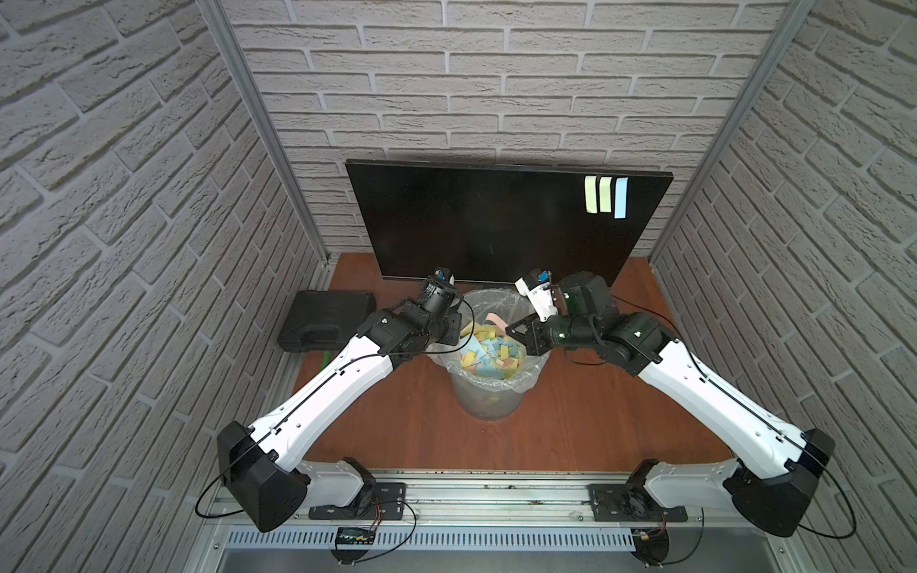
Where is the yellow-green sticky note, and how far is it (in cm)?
(605, 182), 65.1 cm
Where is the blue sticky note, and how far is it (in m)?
(621, 183), 0.646 m
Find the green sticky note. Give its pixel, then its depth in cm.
(590, 181), 64.9 cm
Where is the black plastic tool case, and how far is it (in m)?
(311, 324), 0.959 m
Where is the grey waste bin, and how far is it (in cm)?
(479, 401), 77.0 cm
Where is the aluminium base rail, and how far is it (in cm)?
(604, 508), 74.5 cm
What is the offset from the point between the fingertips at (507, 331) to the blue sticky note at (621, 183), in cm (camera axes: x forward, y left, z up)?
-5.6, -20.7, 28.3
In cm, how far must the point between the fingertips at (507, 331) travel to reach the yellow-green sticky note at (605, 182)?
34.1
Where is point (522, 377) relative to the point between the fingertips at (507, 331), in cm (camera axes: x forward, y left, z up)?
-4.5, -2.3, -8.3
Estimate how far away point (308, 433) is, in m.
0.424
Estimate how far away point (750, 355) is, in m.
0.833
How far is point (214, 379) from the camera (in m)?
0.738
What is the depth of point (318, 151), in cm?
96.0
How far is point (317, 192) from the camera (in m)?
1.069
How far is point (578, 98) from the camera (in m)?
0.855
